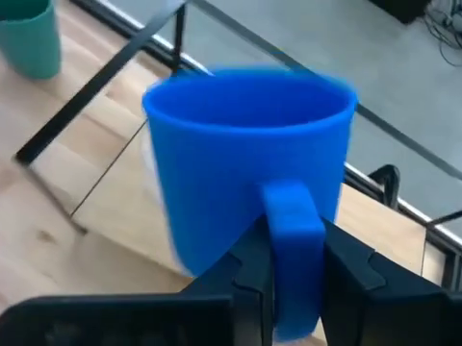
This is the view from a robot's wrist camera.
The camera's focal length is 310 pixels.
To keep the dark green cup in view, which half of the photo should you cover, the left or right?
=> Right.
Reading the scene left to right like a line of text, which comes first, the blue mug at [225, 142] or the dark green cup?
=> The dark green cup.
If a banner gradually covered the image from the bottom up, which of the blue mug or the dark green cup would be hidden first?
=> The blue mug.
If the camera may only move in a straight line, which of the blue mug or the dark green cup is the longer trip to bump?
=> The dark green cup.
